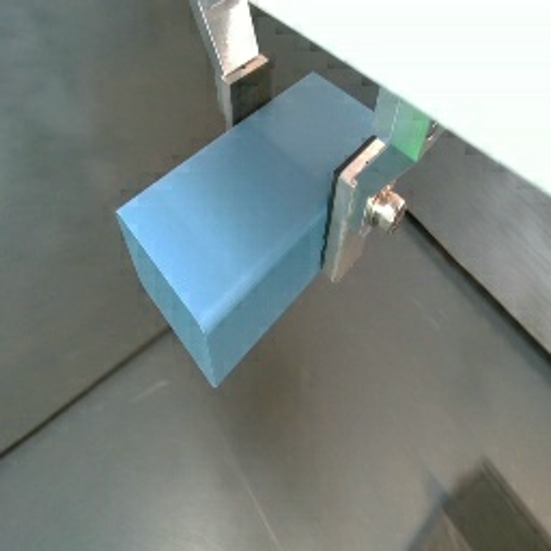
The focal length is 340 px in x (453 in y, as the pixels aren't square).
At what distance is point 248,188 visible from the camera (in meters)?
0.126

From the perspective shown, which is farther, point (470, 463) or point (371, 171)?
point (470, 463)

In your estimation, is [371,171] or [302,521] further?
[302,521]

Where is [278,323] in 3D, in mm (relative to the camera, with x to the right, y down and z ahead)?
(9, 30, 298)

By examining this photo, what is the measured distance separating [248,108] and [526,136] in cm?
11.4

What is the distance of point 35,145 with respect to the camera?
227 millimetres

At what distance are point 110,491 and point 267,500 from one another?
111 millimetres

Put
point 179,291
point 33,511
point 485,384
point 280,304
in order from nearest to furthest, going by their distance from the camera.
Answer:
point 179,291, point 280,304, point 33,511, point 485,384

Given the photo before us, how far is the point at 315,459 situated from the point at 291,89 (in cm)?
19.3

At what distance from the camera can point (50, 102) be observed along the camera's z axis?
0.229 meters

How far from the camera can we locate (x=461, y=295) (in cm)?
31.9

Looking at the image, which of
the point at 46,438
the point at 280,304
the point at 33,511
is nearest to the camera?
the point at 280,304

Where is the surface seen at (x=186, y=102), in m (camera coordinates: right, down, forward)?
(-0.066, -0.106, 0.270)

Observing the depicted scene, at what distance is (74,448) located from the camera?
0.247m

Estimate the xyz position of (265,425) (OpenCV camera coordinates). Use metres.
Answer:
(-0.002, 0.085, 0.259)

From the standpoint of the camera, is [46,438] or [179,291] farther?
[46,438]

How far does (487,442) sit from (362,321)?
0.383 feet

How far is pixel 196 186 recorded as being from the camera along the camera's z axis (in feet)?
0.415

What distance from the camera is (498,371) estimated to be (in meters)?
0.287

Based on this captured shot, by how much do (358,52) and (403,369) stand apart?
24.6 centimetres

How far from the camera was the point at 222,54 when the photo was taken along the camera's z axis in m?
0.134

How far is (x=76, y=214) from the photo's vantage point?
0.243 m

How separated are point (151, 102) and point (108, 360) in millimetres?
155
